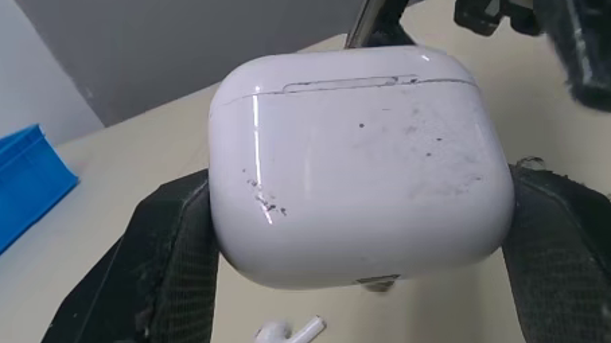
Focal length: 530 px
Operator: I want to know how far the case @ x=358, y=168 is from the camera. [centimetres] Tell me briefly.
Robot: From where the picture was taken, the case @ x=358, y=168 is about 8.4 centimetres away.
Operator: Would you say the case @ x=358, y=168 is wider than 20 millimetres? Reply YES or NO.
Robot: YES
